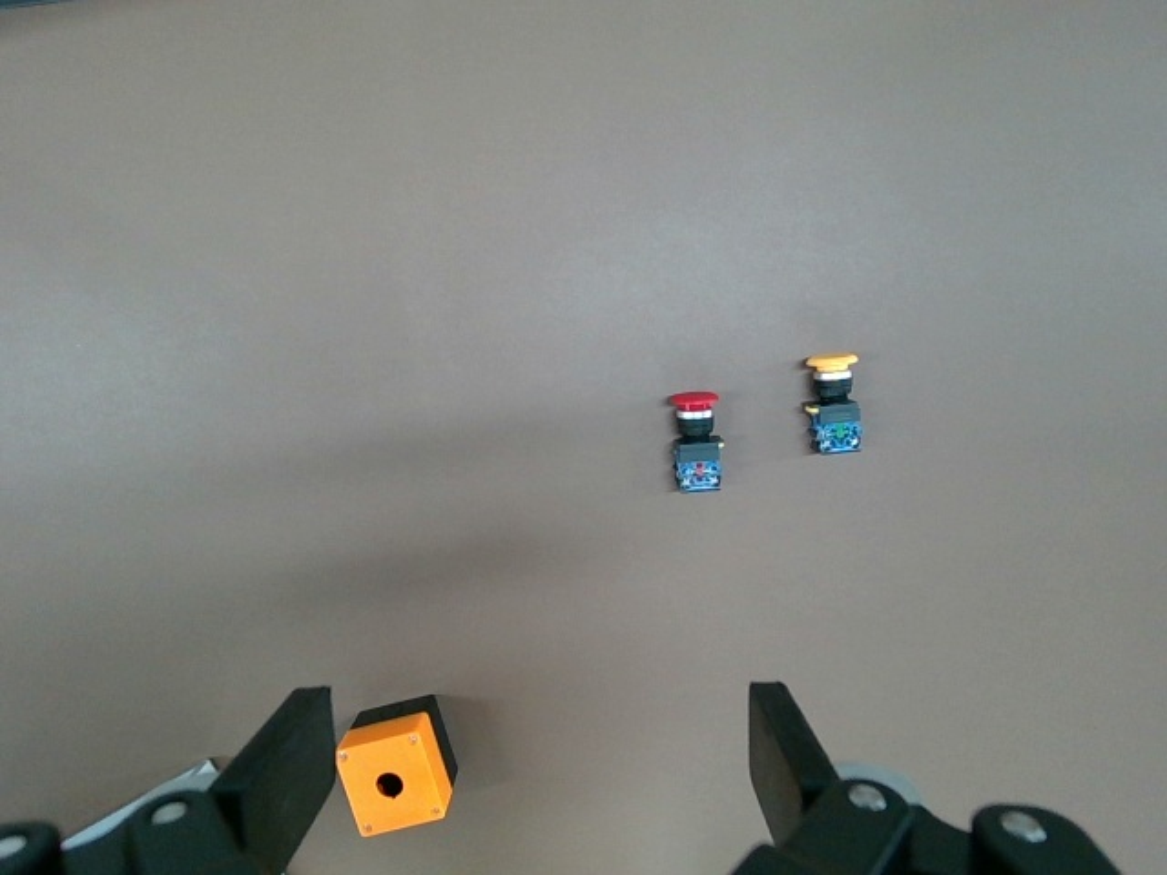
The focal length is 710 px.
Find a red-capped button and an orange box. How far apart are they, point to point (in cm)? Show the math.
Red-capped button: pixel (690, 401), depth ≈ 55.1 cm
Orange box: pixel (394, 757), depth ≈ 55.6 cm
Difference across the image ≈ 36.5 cm
Depth difference = 55.6 - 55.1 = 0.5 cm
Total distance = √(difference across the image² + depth difference²) = √(36.5² + 0.5²) = 36.5 cm
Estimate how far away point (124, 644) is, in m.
0.610
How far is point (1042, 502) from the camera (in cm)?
58.8
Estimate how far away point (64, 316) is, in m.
0.570
